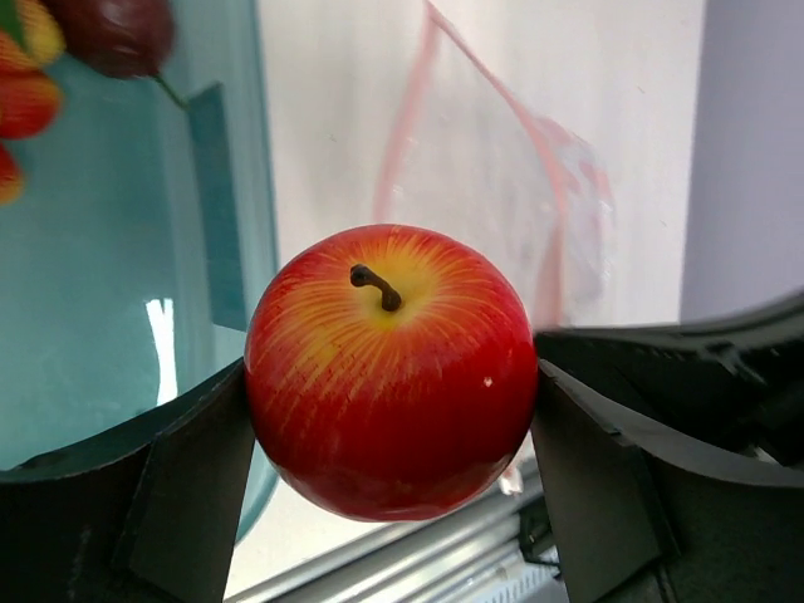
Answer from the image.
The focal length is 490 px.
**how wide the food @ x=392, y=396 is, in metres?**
0.070

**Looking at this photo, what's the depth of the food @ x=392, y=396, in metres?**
0.103

